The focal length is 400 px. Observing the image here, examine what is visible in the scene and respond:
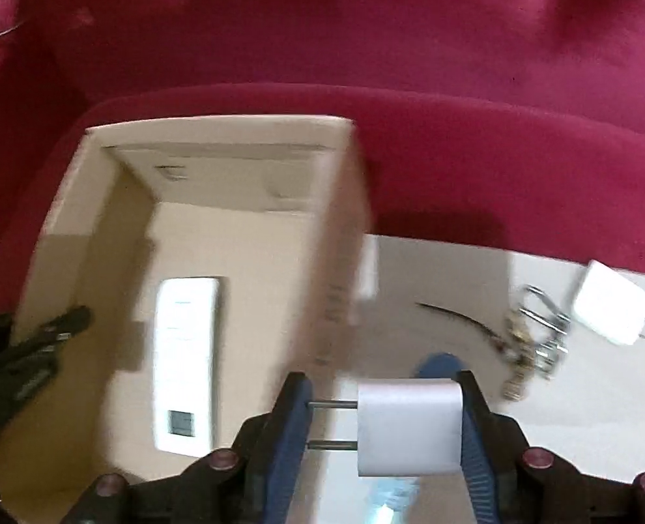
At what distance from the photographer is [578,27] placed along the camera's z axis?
0.811 feet

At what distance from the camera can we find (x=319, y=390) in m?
0.220

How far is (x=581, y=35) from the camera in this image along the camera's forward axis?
0.827ft

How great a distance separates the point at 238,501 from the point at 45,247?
0.864ft

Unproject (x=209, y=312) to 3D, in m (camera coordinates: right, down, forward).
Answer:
(-0.083, 0.036, 0.285)

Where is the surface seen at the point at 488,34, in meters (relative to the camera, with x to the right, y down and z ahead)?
(0.136, -0.202, 0.288)

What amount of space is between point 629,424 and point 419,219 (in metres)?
0.226

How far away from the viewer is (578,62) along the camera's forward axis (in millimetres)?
274

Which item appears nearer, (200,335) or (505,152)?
(200,335)

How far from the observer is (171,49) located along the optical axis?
40.8cm

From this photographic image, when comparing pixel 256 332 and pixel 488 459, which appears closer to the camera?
pixel 488 459

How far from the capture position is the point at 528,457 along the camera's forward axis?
0.067m

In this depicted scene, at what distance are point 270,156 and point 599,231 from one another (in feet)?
0.839

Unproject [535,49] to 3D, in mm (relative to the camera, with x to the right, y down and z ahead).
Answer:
(180, -192, 283)

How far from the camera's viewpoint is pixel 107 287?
1.026 ft

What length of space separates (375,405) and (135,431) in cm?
27.8

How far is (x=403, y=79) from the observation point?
1.198 ft

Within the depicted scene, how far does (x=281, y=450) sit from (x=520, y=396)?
0.712 ft

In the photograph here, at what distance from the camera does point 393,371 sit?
0.266 metres

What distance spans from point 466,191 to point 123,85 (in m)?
0.476

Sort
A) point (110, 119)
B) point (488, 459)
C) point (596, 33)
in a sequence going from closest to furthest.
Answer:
point (488, 459)
point (596, 33)
point (110, 119)

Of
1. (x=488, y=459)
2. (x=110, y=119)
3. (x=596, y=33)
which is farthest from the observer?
(x=110, y=119)

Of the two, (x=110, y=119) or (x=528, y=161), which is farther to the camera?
(x=110, y=119)
